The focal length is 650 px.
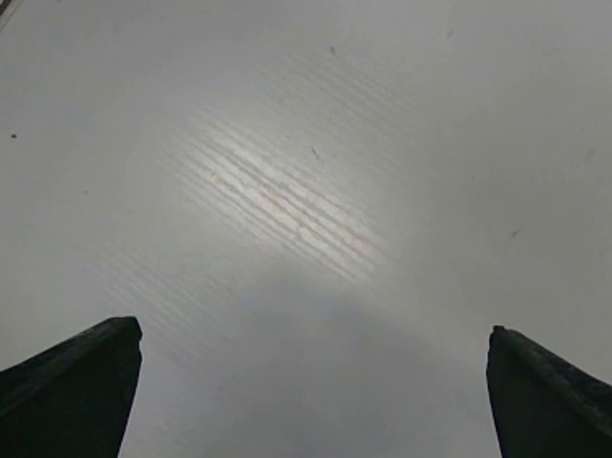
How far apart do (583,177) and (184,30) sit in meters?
0.233

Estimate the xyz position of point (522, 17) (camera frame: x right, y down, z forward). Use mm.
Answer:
(120, -117, 357)

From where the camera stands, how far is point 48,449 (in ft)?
0.341

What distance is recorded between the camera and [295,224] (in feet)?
1.145

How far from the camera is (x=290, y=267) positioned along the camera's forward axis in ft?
1.141

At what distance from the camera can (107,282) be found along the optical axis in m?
0.346

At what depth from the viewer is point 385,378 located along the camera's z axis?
1.131 ft

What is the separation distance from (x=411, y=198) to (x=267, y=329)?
0.106 meters

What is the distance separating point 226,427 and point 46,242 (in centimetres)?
13.8

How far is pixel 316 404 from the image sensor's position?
1.127 ft

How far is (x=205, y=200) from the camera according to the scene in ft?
1.147

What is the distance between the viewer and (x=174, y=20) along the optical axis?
1.165 feet

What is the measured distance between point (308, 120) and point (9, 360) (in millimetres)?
205

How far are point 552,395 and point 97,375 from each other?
8.4cm

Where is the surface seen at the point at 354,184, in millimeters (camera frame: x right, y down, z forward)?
(27, -24, 351)

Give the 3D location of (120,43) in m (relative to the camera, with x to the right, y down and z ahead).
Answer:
(-0.099, -0.099, 0.354)

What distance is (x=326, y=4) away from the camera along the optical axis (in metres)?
0.356

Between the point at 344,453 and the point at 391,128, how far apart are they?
0.179 meters
